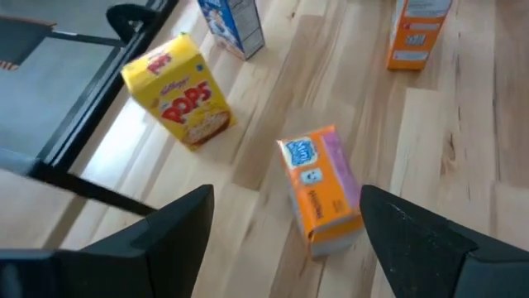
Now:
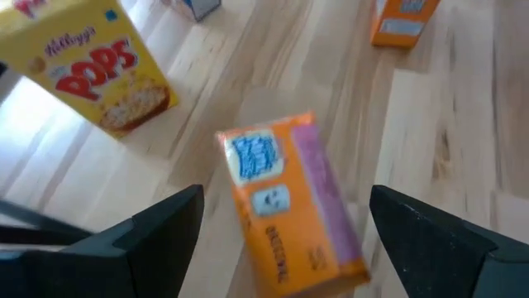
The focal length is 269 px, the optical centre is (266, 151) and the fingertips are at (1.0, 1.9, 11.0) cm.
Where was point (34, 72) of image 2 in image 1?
[152, 107]
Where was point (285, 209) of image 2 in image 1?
[319, 181]
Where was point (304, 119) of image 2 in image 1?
[330, 128]
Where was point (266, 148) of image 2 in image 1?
[307, 148]
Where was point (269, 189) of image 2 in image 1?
[310, 170]
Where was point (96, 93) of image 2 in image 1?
[184, 119]
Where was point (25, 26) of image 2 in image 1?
[152, 81]
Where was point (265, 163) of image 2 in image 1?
[307, 156]
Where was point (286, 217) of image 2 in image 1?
[320, 184]
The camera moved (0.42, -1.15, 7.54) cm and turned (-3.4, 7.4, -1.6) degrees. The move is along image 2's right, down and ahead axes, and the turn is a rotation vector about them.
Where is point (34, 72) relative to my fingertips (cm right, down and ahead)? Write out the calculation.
Match in image 1: (152, 107)
Lens distortion: small
Without the rotation = (152, 107) rotated by (3.4, -7.4, 1.6) degrees = (108, 83)
Disparity in x = 108 - 34 = 74 px
Pixels from centre = 108 - 266 = -158 px
Depth = (focal length * move right - pixels from centre * move ahead) / disparity = (269 * 0.42 - (-158) * 7.54) / 74 = (112.98 - (-1191.32)) / 74 = 1304.3 / 74 = 17.6 cm
Right of the camera ≈ -15.4 cm
Down from the camera ≈ -5.2 cm
From the fingertips = (right, down, depth) - fingertips = (-15.4, -5.2, 17.6) - (1.0, 1.9, 11.0) = (-16.4, -7.1, 6.6) cm
Between the fingers? no
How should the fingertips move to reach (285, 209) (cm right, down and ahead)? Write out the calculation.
Match in image 1: (319, 181)
Lens distortion: small
Without the rotation = (319, 181) rotated by (3.4, -7.4, 1.6) degrees = (283, 165)
Disparity in y = 165 - 209 = -44 px
Pixels from centre = 165 - 151 = 14 px
Depth = (focal length * move down - pixels from centre * move ahead) / disparity = (269 * (-1.15) - 14 * 7.54) / (-44) = (-309.35 - 105.56) / (-44) = -414.91 / (-44) = 9.4 cm
Right of the camera = (x - centre x) * depth / focal length = (285 - 266) * 9.4 / 269 = 0.7 cm
Down from the camera = (y - centre y) * depth / focal length = (209 - 151) * 9.4 / 269 = 2.0 cm
From the fingertips = (right, down, depth) - fingertips = (0.7, 2.0, 9.4) - (1.0, 1.9, 11.0) = (-0.3, 0.1, -1.6) cm
Between the fingers? yes
